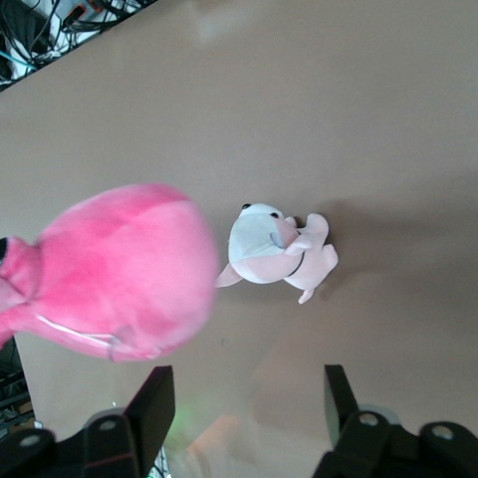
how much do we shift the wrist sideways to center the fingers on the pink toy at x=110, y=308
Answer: With respect to the gripper tips, the lateral displacement of the pink toy at x=110, y=308 is 12 cm to the left.
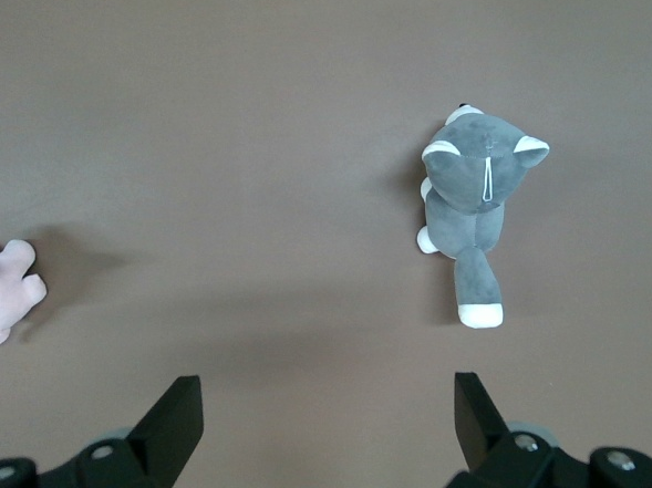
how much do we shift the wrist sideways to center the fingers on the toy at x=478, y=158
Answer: With respect to the gripper tips, the lateral displacement of the toy at x=478, y=158 is 15 cm to the right.
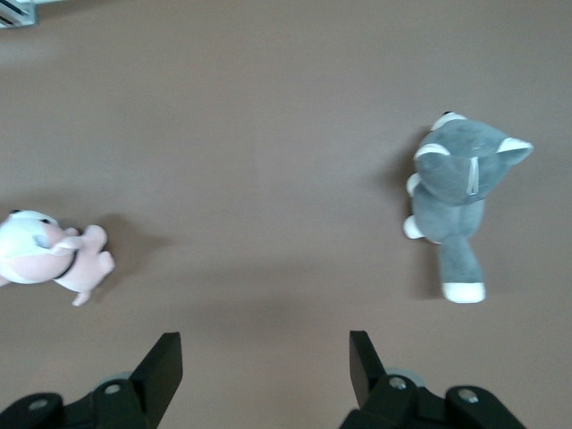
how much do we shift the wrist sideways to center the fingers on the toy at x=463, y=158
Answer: With respect to the gripper tips, the lateral displacement of the toy at x=463, y=158 is 24 cm to the right.
